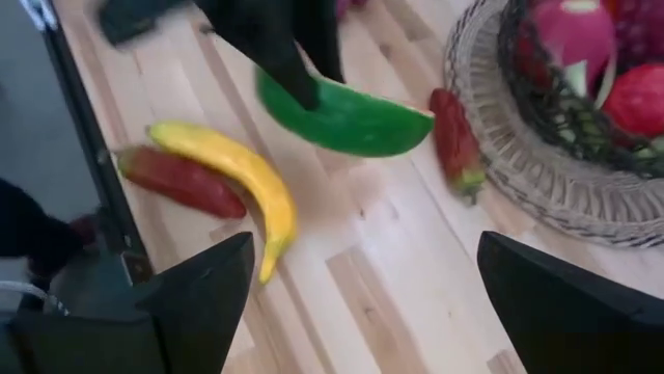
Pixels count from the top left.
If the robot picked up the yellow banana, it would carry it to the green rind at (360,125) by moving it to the right in the frame.
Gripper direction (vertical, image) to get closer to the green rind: up.
